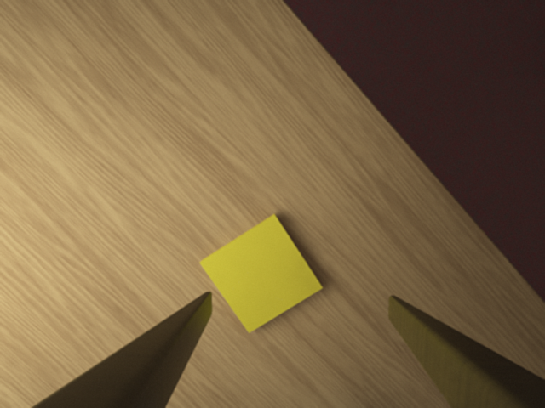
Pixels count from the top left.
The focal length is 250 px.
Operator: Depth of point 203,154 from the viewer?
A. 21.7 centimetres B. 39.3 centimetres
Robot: A.
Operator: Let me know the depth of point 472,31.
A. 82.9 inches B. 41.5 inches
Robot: B.
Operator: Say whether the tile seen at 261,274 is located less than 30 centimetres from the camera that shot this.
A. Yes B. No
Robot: A.
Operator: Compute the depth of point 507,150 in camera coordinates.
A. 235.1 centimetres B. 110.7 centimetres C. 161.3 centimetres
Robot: B.
